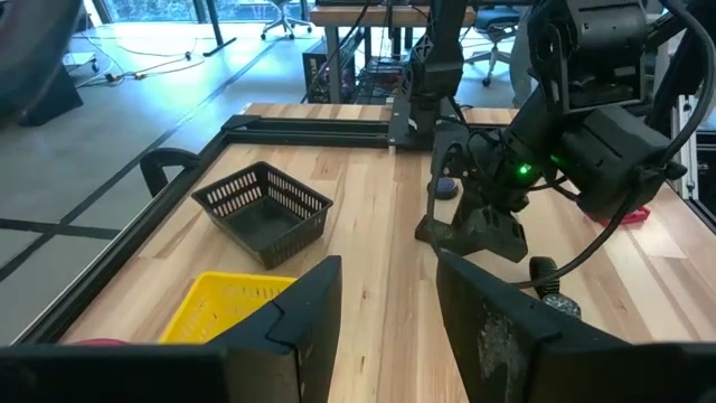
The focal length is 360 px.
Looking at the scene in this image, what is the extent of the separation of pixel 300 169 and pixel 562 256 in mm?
399

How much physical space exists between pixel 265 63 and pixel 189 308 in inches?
153.92

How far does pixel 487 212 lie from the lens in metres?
0.336

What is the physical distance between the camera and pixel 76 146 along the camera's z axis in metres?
2.552

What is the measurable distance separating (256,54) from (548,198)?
13.831ft

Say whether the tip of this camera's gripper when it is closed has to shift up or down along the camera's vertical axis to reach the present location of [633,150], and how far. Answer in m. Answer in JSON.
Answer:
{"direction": "up", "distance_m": 0.058}

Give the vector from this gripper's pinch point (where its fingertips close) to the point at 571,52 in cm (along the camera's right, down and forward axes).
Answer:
(14.8, -13.4, 16.0)

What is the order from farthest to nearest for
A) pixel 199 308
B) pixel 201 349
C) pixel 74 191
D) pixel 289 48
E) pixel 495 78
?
pixel 289 48 → pixel 495 78 → pixel 74 191 → pixel 199 308 → pixel 201 349

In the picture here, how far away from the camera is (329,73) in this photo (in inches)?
72.69

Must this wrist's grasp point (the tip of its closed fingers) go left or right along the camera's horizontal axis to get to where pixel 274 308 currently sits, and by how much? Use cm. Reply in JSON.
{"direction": "left", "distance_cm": 2.7}

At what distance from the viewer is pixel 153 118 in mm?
2866

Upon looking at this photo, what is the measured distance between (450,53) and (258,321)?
1.762 ft

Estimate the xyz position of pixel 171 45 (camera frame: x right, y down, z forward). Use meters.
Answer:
(-2.235, -1.889, 4.251)

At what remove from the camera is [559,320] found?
0.215 ft

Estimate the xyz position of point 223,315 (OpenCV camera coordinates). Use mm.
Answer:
(-138, 111, 364)

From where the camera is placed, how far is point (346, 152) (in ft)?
2.083

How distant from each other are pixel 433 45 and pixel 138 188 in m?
2.116

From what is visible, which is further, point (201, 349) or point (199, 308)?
point (199, 308)

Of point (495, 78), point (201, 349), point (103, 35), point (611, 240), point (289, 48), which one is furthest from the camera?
point (103, 35)

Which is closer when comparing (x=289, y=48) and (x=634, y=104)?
(x=634, y=104)

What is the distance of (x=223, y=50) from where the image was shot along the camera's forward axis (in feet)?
13.900

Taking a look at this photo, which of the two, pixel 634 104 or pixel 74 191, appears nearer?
pixel 634 104

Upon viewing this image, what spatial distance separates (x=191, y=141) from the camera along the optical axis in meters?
2.517

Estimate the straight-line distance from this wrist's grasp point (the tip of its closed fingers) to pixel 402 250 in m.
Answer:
0.340

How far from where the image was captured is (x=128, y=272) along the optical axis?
0.432 meters

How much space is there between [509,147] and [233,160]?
46.4cm

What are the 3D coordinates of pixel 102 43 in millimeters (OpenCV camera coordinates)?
(-3130, -1962, 4343)
